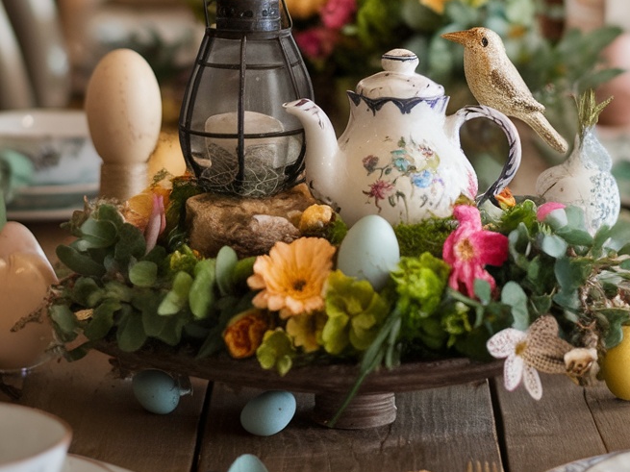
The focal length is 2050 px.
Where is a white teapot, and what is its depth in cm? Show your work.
Location: (396, 148)
Opposite edges: (306, 146), (520, 148)
Size in the image = sqrt((520 - 306)**2 + (148 - 146)**2) = 214 px
Physical size ~ 17.3 cm
Depth = focal length * physical size / size in the image = 2050 * 17.3 / 214 = 165.7 cm
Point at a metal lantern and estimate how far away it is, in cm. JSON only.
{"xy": [245, 98], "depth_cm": 168.7}
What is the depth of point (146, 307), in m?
1.585
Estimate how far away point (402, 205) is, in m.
1.638
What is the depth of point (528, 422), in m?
1.637
